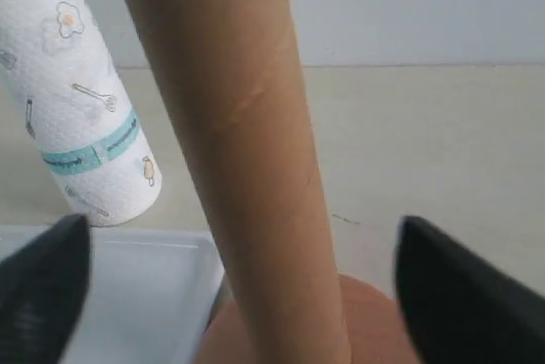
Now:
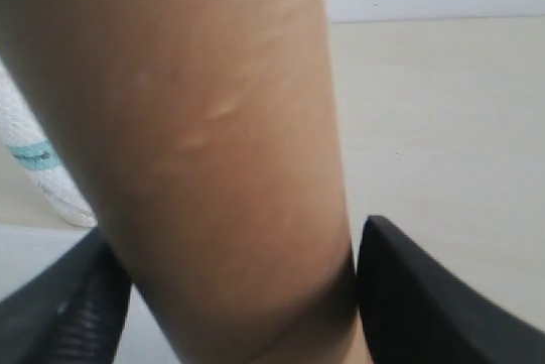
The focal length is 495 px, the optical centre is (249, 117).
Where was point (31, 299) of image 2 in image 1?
on the gripper
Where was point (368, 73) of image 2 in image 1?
[328, 106]
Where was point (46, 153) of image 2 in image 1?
[79, 159]
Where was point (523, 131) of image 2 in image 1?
[444, 147]
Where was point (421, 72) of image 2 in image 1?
[370, 105]
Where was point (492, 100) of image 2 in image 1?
[422, 125]
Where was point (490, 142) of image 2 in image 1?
[421, 155]
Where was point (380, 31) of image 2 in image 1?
[337, 74]
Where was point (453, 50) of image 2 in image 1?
[394, 90]
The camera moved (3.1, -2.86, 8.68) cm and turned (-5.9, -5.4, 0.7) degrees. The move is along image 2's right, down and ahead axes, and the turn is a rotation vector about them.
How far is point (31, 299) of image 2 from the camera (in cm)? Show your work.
In image 1: it moves with the camera, so can't triangulate
Depth ≈ 7.8 cm
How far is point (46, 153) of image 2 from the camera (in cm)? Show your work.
In image 1: (79, 159)
Lens distortion: small
With the camera's turn undone = (79, 159) rotated by (5.9, 5.4, -0.7) degrees = (130, 109)
Disparity in x = 130 − 46 = 84 px
Pixels from centre = 130 − 249 = -119 px
Depth = (focal length × move right − pixels from centre × move ahead) / disparity = (495 × 3.1 − (-119) × 8.68) / 84 = (1534.5 − (-1032.92)) / 84 = 2567.42 / 84 = 30.6 cm
